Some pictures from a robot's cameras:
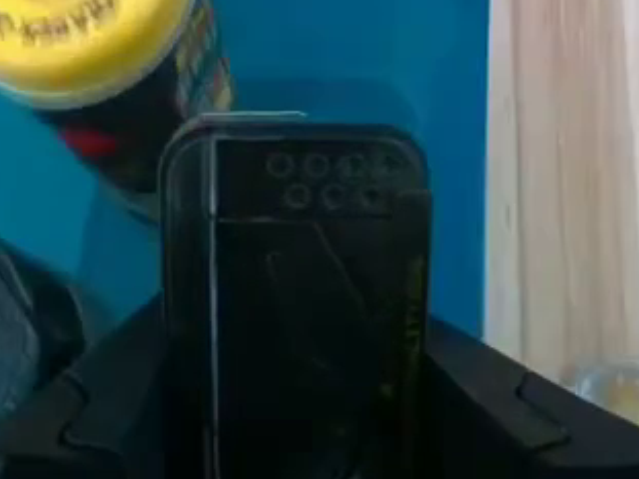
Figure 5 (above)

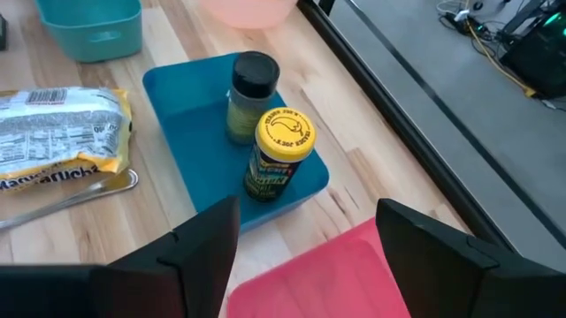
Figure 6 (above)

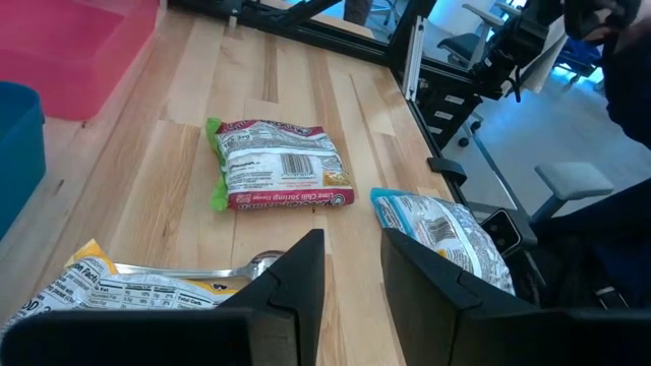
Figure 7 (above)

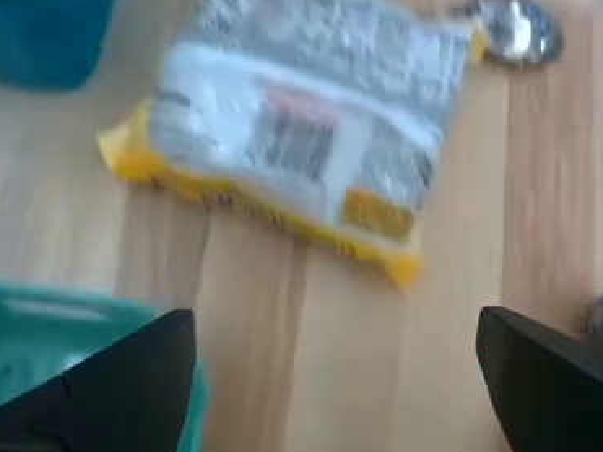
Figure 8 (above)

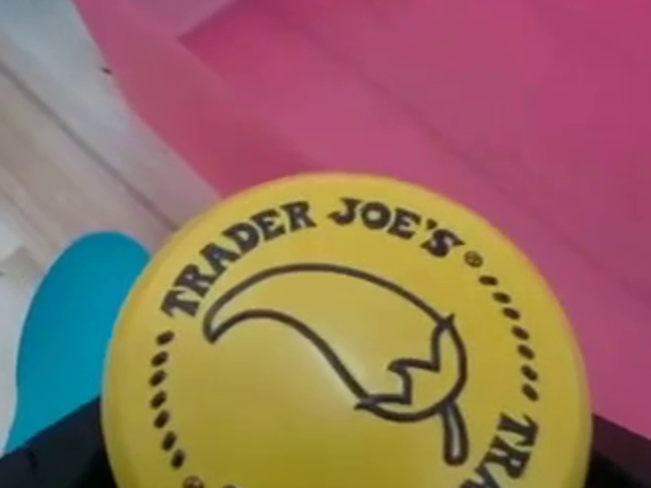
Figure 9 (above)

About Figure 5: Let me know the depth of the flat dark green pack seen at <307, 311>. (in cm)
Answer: 8.2 cm
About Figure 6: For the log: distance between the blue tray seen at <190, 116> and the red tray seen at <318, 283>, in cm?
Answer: 24.0 cm
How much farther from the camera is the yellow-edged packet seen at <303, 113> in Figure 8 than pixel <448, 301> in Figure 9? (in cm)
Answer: 12.3 cm
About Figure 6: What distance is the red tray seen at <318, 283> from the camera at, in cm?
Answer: 29.1 cm
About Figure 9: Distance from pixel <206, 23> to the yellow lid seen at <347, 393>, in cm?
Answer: 18.6 cm
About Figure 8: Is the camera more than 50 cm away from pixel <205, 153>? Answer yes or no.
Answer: no
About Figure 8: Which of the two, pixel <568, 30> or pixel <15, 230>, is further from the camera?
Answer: pixel <568, 30>
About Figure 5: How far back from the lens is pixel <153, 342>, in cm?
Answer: 8.3 cm
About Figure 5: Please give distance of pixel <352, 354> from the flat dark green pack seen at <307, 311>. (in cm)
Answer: 0.8 cm
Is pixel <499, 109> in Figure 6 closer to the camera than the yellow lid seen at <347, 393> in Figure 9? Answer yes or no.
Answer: no
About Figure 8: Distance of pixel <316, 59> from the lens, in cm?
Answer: 20.5 cm
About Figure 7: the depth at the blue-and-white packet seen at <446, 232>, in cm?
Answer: 31.2 cm
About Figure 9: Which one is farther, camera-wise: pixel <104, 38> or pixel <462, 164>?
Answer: pixel <462, 164>
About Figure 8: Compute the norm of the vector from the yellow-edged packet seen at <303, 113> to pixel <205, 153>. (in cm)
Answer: 3.9 cm
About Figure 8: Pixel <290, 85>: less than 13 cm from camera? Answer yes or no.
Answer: no
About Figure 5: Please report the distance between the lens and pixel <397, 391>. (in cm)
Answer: 8.4 cm
